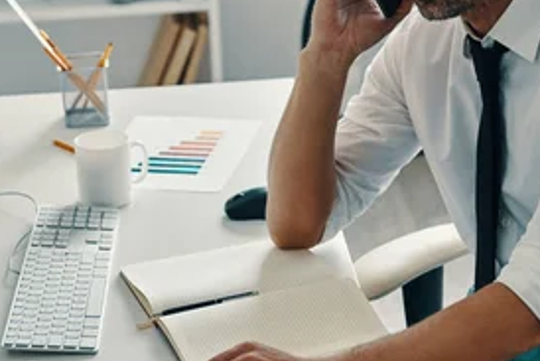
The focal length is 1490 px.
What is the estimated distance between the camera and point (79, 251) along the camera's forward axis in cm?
189

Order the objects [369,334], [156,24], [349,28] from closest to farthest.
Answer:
[369,334], [349,28], [156,24]

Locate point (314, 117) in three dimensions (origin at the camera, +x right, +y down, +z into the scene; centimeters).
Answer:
(6, -8, 196)

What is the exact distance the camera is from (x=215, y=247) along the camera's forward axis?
1931 millimetres

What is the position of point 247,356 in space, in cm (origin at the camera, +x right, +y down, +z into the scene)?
(-2, 18, 156)

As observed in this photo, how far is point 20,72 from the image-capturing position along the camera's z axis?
13.2 feet

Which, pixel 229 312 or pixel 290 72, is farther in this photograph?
pixel 290 72

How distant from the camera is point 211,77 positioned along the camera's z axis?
384cm

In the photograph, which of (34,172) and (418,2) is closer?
(418,2)

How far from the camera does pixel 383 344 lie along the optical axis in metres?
1.61

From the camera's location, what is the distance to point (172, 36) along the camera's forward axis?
12.6 ft

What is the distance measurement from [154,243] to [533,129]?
0.51 metres

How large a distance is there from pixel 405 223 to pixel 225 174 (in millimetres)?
1528

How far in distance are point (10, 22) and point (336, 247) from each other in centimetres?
214

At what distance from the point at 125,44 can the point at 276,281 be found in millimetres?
2291

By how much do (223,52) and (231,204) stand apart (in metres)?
2.08

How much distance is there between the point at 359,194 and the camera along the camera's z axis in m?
2.02

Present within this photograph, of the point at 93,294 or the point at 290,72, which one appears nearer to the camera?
the point at 93,294

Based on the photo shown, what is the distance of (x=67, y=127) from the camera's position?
233 centimetres

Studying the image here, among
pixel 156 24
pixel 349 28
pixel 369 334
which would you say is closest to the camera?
pixel 369 334

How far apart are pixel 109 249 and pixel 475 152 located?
1.59 ft

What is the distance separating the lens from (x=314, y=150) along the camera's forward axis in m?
1.95

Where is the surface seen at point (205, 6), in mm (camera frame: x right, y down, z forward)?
(-159, -431, 3688)
